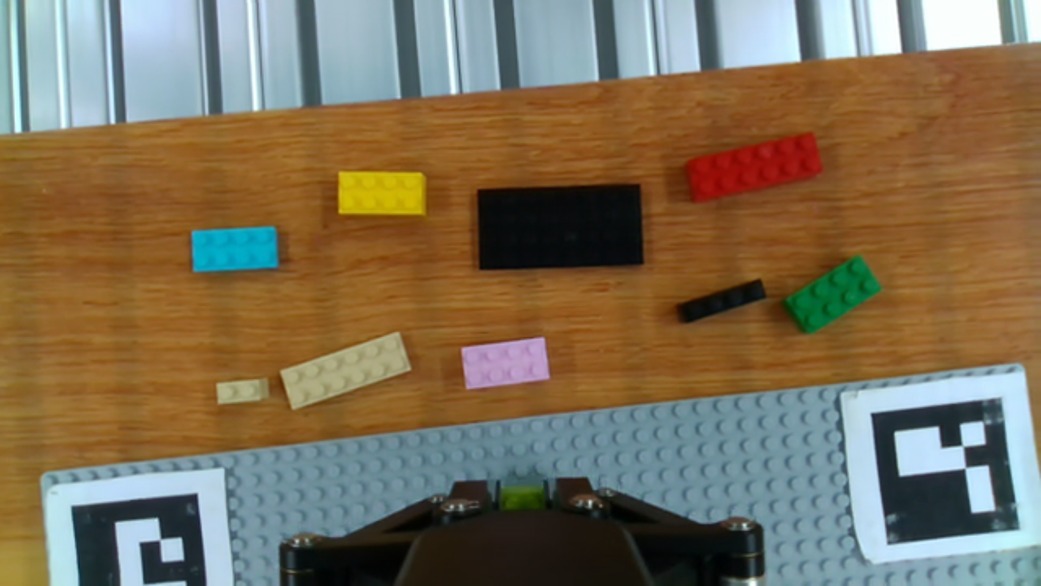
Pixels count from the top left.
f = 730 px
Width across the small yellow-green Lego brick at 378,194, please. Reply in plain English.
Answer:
Probably around 1.6 centimeters.
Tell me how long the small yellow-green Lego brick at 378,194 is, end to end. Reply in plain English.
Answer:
3.3 centimeters.
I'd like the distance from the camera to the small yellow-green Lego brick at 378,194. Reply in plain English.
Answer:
28.3 centimeters from the camera.
